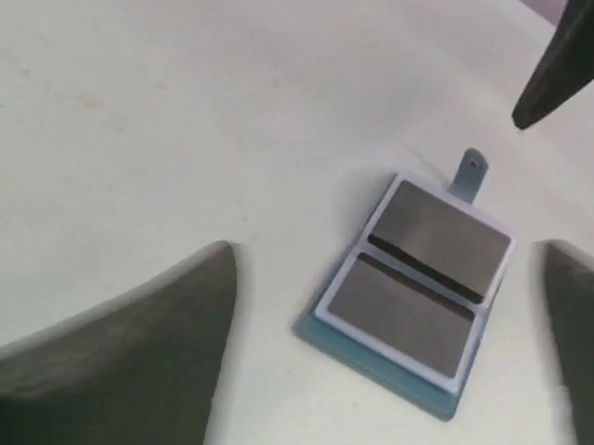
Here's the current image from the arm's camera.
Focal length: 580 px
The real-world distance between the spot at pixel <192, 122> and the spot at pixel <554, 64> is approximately 284mm.
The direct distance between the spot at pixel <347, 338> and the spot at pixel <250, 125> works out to 184mm.
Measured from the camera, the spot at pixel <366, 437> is 321mm away.
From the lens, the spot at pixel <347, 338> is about 347mm away.
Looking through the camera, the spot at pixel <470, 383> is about 350mm away.
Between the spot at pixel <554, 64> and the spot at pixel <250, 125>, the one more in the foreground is the spot at pixel <554, 64>.
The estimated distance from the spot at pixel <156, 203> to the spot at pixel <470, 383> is 227mm.
